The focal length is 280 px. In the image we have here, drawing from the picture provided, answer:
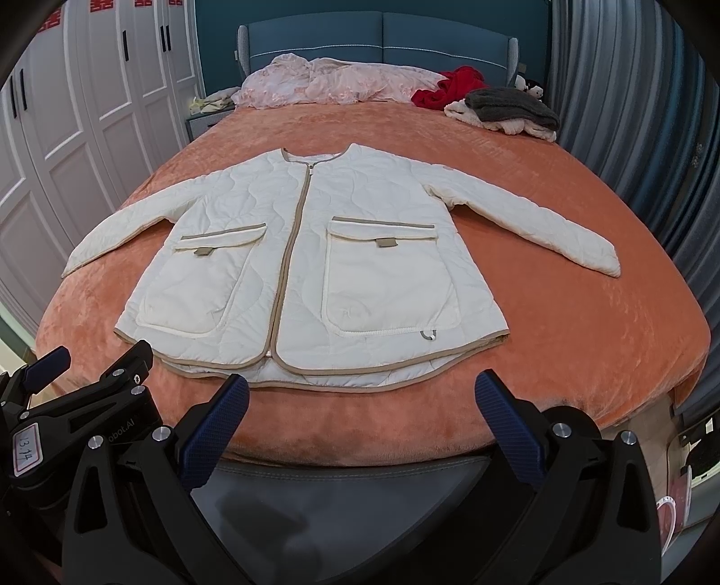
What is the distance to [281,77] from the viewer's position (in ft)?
3.789

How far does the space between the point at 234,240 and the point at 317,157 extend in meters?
0.348

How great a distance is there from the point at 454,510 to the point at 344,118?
3.885 feet

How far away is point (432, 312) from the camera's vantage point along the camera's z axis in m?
0.304

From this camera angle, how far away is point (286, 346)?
0.907ft

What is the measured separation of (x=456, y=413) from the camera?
10.03 inches

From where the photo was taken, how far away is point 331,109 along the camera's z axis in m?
1.063

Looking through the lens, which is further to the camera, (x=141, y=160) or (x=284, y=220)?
(x=141, y=160)

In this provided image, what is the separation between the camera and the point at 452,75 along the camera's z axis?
1.168m

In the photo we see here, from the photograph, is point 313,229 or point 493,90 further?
point 493,90

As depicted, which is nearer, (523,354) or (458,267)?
(523,354)

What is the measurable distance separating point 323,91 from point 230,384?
1.513m

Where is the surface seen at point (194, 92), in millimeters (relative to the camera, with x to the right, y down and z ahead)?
(-1275, -1555, 1443)

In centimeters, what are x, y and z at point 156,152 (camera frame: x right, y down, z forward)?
(-128.2, -88.6, 123.9)

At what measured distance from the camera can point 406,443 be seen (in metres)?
0.242

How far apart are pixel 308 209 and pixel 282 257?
129 millimetres

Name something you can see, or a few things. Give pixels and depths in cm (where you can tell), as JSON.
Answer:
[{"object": "blue headboard", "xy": [383, 40]}, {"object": "pink quilt", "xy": [324, 81], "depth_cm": 114.2}, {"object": "red garment", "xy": [458, 85], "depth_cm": 109.7}, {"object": "grey curtain", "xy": [630, 112]}]

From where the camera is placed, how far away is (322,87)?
1147mm
